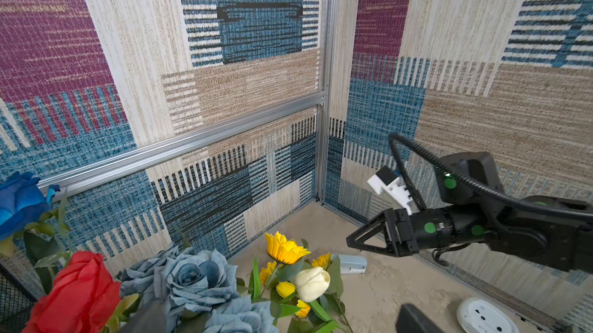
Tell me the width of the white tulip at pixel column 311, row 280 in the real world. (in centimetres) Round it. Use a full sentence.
To fit around the white tulip at pixel column 311, row 280, the fingers should spread 4 cm.
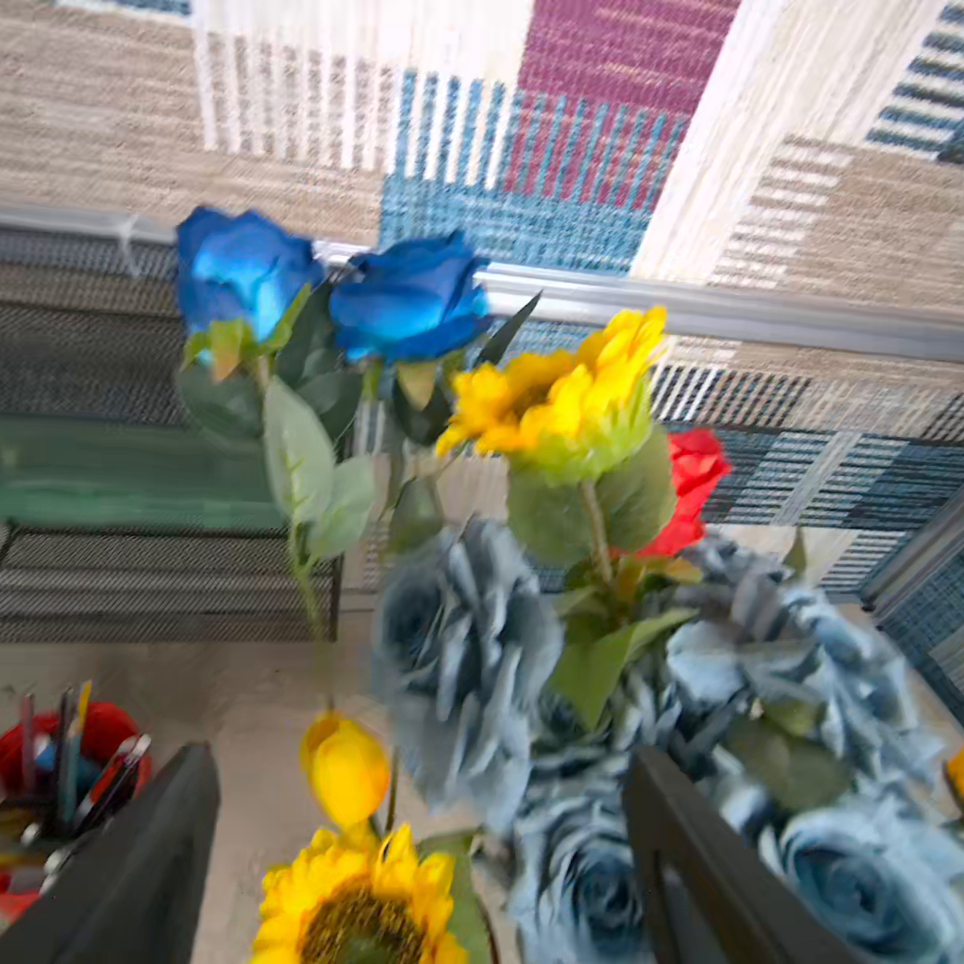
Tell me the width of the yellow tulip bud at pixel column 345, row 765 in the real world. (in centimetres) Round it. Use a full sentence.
To fit around the yellow tulip bud at pixel column 345, row 765, the fingers should spread 4 cm.
